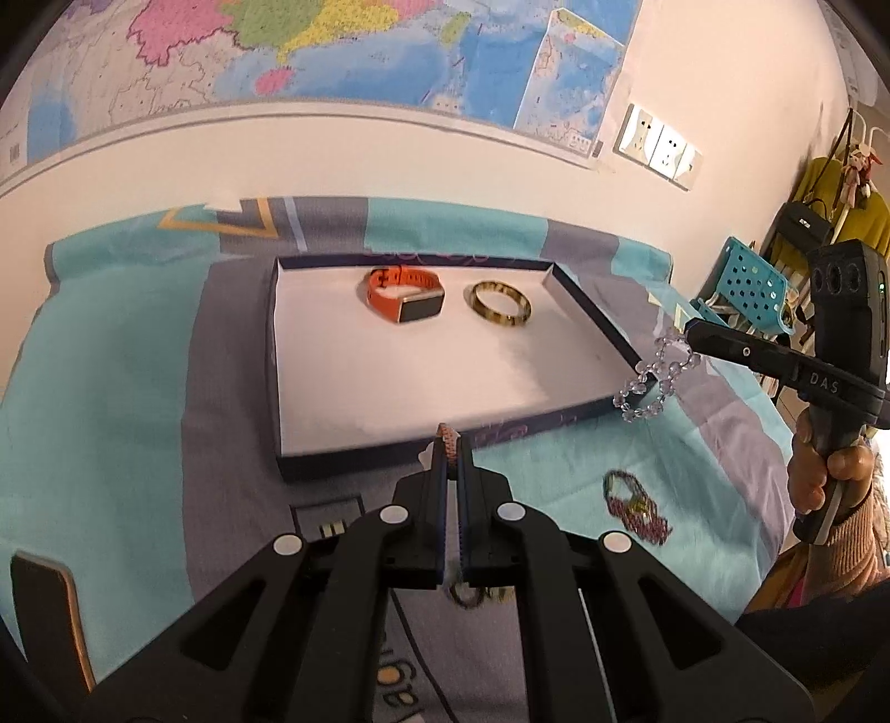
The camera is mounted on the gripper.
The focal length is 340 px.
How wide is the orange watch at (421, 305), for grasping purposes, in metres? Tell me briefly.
From the image, the width of the orange watch at (421, 305) is estimated at 0.063 m.

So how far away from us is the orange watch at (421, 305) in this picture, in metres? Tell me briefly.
The estimated depth of the orange watch at (421, 305) from the camera is 0.271 m.

